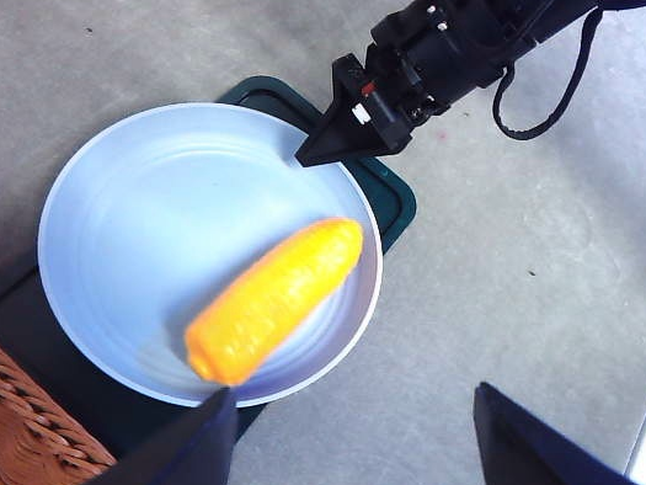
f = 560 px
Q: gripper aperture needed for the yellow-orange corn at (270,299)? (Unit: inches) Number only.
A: 1.8
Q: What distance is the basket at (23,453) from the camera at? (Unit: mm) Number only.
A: 260
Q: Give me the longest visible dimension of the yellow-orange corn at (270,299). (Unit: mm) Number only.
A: 140
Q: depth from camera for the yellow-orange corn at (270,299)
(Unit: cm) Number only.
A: 32.5
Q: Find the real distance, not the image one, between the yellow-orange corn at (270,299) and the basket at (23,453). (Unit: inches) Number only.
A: 5.5
